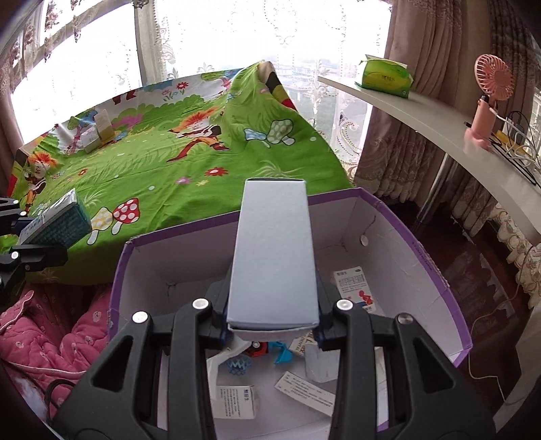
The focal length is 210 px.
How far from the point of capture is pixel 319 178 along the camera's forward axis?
284 mm

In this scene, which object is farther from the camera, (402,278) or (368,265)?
(368,265)

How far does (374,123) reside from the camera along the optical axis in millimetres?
768

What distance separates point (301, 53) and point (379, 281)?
2.450ft

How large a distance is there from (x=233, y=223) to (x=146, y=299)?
147mm

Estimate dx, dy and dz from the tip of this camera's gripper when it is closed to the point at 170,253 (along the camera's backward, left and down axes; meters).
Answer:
(-0.099, 0.126, 0.015)

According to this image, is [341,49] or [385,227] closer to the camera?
[385,227]

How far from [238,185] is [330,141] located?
0.735 m

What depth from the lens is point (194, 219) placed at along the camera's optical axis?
229mm

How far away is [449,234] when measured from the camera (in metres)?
1.027

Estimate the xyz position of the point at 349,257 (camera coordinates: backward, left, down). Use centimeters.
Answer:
(-31.0, -12.1, 7.3)

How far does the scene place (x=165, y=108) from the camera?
54.7cm

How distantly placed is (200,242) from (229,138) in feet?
0.817

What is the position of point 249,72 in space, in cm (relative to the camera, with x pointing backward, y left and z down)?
(-45.4, 6.2, -36.0)

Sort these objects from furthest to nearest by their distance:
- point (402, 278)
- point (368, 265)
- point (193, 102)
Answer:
point (193, 102), point (368, 265), point (402, 278)

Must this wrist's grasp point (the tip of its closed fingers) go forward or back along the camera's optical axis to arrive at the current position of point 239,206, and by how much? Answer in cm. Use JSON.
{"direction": "forward", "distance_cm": 11.2}

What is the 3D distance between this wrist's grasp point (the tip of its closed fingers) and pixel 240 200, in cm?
13.7

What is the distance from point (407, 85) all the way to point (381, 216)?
0.398 metres

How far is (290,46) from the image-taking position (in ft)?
1.881

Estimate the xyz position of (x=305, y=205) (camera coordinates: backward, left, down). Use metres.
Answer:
(-0.108, -0.017, -0.003)

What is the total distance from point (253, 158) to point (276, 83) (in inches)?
7.49

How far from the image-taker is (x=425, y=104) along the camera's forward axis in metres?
0.394

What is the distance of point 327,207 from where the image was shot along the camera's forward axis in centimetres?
25.8

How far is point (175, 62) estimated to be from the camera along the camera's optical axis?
1.796 ft

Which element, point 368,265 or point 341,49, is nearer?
point 368,265

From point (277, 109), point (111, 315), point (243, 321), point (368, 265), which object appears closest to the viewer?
point (243, 321)

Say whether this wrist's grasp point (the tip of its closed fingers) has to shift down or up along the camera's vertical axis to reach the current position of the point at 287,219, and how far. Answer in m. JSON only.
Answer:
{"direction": "up", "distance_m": 0.032}
